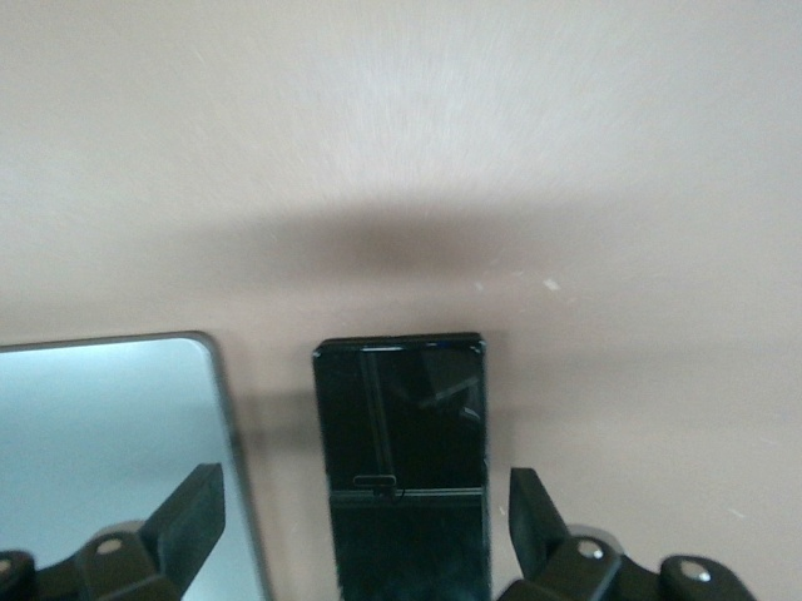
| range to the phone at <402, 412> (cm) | 19.8 |
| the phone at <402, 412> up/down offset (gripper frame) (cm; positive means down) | -1.1 |
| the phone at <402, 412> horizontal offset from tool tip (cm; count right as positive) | 1.1 |
